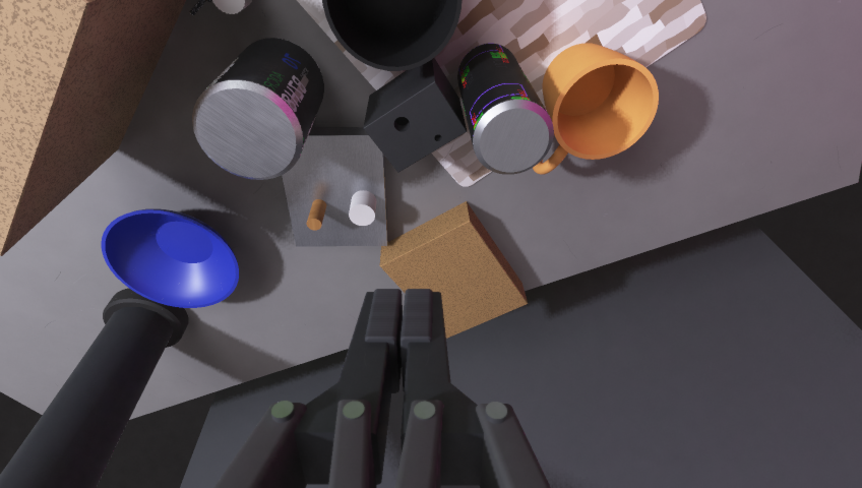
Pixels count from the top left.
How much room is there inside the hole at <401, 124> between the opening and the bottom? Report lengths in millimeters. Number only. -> 12
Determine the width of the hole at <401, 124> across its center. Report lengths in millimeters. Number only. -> 12
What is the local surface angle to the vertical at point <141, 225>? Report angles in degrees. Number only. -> 50
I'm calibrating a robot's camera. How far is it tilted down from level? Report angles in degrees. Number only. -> 52
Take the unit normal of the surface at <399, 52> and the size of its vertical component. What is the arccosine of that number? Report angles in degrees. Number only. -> 90
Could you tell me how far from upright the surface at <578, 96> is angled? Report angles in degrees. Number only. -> 90
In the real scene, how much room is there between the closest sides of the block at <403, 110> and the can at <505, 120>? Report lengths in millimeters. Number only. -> 5
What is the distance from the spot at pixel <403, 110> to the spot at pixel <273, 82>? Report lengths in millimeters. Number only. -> 93
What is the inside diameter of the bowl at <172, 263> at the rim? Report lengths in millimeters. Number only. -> 125
